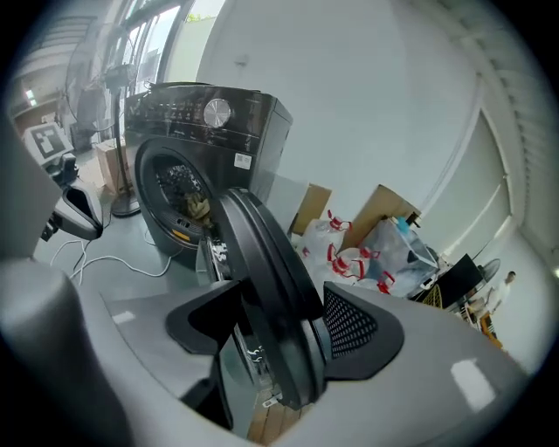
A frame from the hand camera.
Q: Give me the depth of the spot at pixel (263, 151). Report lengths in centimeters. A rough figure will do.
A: That's 31 cm.
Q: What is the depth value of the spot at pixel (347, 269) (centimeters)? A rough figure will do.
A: Around 53 cm.
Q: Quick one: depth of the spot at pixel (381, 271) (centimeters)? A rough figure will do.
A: The spot at pixel (381, 271) sits about 76 cm away.
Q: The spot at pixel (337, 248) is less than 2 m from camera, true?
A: Yes.
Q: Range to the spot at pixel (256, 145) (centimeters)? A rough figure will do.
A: It's roughly 27 cm from the lens.
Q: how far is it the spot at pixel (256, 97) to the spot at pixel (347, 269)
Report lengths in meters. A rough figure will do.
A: I'd say 0.67 m.
